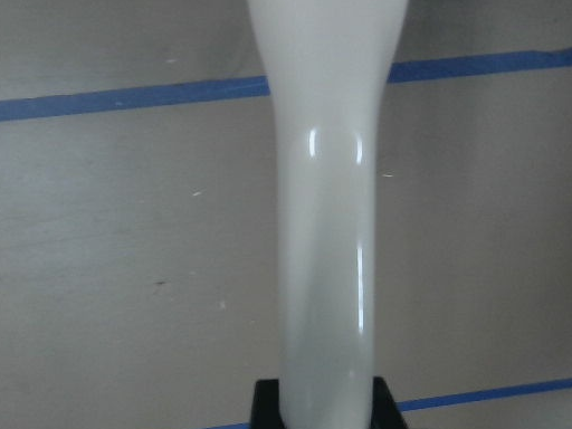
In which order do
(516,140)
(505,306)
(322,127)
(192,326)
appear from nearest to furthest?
(322,127)
(516,140)
(192,326)
(505,306)

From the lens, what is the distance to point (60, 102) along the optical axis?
0.794ft

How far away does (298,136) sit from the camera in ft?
0.39

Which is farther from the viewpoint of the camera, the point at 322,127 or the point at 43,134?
the point at 43,134

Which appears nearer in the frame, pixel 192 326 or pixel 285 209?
pixel 285 209

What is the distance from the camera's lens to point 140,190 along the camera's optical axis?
26.7cm

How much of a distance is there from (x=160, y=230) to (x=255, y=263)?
56 mm

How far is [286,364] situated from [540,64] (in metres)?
0.22

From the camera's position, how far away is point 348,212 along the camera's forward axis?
12.0cm

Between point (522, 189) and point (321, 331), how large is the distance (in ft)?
0.71

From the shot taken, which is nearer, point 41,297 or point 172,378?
point 41,297

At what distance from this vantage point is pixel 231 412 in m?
0.35

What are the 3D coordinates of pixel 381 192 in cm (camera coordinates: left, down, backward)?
(-5.2, -1.2, -28.5)

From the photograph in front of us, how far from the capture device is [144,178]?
10.41 inches

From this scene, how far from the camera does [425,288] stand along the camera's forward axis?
319mm

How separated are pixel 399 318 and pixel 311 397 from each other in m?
0.21

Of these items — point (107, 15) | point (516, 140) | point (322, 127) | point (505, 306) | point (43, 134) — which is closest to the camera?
point (322, 127)

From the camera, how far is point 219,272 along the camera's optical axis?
29.6 cm

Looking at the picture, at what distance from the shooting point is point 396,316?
32.7cm

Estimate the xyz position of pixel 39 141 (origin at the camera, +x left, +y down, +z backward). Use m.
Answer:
(0.119, -0.035, -0.249)

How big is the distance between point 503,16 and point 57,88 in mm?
212

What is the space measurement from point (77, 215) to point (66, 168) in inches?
1.03

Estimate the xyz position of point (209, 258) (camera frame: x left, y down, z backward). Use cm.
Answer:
(4.3, 2.5, -29.1)
